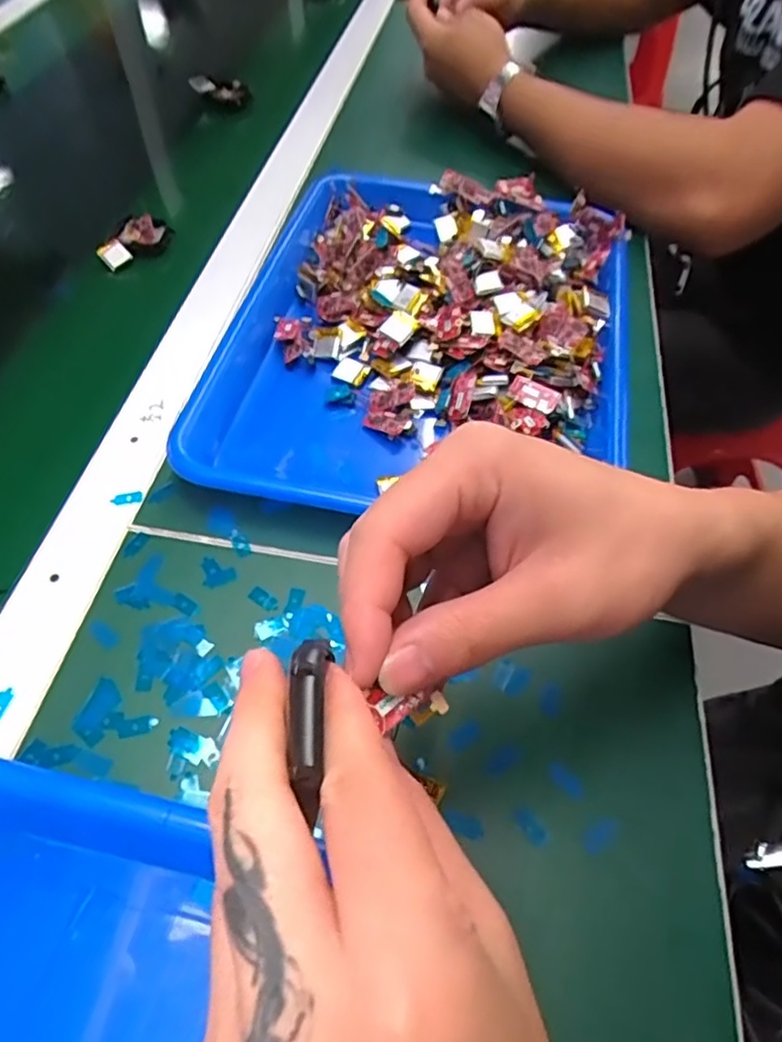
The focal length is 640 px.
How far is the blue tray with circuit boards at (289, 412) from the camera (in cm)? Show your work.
Edges: (178, 417), (628, 417)
Physical span ≈ 30.0 cm
Span in pixels = 628 - 178 = 450 px
Distance = focal length · physical span / span in pixels = 640 · 30.0 / 450 = 42.7 cm
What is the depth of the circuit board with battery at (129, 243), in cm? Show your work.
Edges: (109, 271), (162, 219)
Physical span ≈ 5.8 cm
Span in pixels = √((162 - 109)² + (271 - 219)²) = 74 px
Distance = focal length · physical span / span in pixels = 640 · 5.8 / 74 = 50.2 cm
